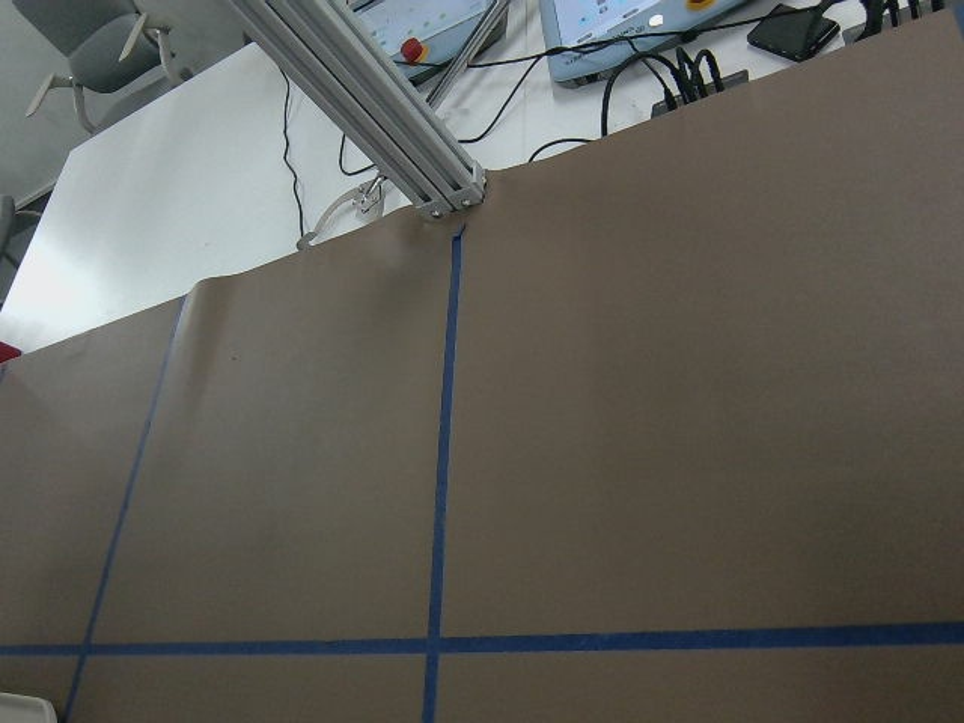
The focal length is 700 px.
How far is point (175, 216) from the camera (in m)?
1.182
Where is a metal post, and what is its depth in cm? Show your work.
Position in the image: (377, 112)
Edge pixels: (333, 121), (393, 64)
Size in the image = √((393 - 333)² + (121 - 64)²) = 83 px
True size ≈ 6.6 cm
Depth = focal length × true size / size in the image = 700 × 6.6 / 83 = 55.7 cm
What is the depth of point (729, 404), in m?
0.436
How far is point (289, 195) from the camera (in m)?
1.017
